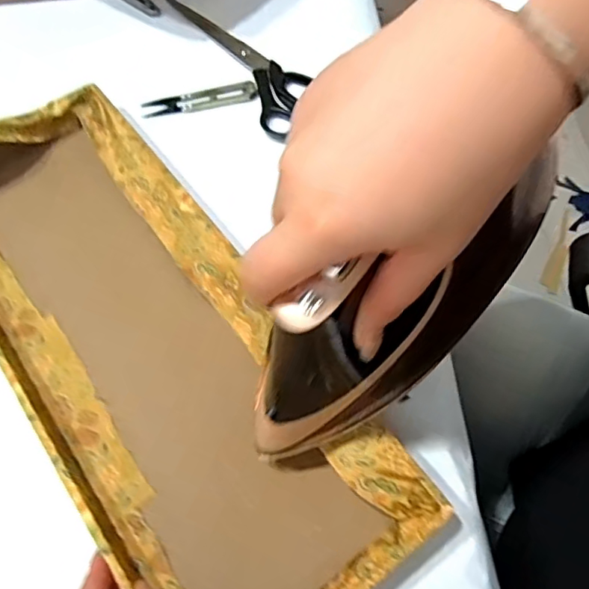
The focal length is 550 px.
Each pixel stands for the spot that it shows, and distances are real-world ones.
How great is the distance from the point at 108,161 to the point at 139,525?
27.8 cm

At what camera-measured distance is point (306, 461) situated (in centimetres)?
33.7

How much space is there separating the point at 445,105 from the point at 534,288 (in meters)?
1.128

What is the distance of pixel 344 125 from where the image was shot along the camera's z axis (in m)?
0.200

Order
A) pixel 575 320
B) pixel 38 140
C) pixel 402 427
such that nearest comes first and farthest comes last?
pixel 402 427, pixel 38 140, pixel 575 320

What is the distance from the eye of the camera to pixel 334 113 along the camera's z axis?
7.94 inches

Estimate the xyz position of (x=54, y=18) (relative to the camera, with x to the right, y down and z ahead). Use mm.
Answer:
(-246, -284, 575)

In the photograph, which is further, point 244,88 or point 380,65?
point 244,88

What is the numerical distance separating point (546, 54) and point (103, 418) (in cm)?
32.2

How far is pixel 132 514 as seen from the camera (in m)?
0.336

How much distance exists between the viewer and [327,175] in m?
0.200

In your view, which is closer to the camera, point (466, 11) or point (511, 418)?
point (466, 11)

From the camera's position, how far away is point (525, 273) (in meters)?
1.224

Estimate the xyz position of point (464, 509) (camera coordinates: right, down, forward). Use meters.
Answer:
(0.104, 0.132, 0.334)

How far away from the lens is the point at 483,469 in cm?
49.0

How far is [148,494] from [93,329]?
0.480 feet

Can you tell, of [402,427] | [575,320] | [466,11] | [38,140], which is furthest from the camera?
[575,320]

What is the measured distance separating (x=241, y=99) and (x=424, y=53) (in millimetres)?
334

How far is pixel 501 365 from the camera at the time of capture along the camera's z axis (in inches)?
19.53

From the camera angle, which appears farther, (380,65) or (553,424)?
(553,424)

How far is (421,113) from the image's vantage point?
7.52 inches

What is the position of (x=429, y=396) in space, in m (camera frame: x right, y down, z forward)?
(0.092, 0.069, 0.370)

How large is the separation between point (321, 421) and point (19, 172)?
1.109ft
